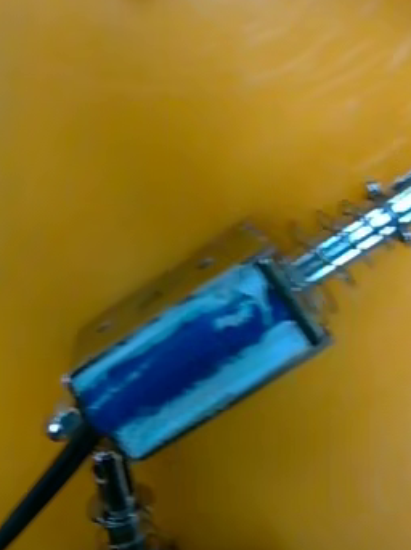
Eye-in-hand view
Work out which of point 403,515 and point 400,7 is closer to the camera.
A. point 403,515
B. point 400,7
B
How far does point 337,439 lie from the point of view of this shot?
A. 5.5 inches
B. 8.2 inches
C. 3.7 inches
C
How much is the distance from point 301,151 to point 403,515?
A. 2.3 inches
B. 4.5 inches
A
